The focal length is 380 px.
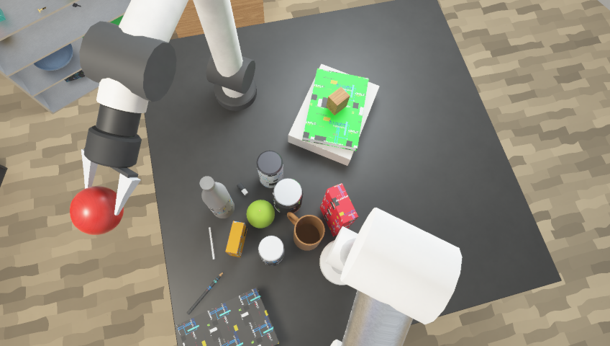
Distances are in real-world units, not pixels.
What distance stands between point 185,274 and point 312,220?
13.88 inches

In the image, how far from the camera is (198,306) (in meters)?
0.939

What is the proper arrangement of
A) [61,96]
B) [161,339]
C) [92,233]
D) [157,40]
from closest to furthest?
[157,40], [92,233], [161,339], [61,96]

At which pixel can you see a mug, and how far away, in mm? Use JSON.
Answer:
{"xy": [307, 231], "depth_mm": 1008}

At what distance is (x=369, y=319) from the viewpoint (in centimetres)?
40.2

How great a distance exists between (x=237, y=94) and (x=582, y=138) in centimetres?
198.9

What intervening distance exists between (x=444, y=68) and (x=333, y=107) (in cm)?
43.7

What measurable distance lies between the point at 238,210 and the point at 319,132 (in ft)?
0.994

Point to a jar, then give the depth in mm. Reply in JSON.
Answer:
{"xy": [271, 250], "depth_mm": 875}

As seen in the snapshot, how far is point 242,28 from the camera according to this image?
3.952ft

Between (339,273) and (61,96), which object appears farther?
(61,96)

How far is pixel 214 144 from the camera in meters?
1.076

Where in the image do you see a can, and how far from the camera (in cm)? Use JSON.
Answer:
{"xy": [270, 168], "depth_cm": 93.4}

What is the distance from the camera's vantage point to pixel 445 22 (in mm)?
1253

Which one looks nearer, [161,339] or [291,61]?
[291,61]

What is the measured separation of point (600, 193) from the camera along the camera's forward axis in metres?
1.979

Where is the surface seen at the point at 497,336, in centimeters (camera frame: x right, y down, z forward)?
(88.2, 75.0, 173.0)

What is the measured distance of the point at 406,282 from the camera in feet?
1.176

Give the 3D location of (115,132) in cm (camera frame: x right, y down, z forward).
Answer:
(-29.1, -6.2, 57.9)

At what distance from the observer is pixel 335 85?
1074mm
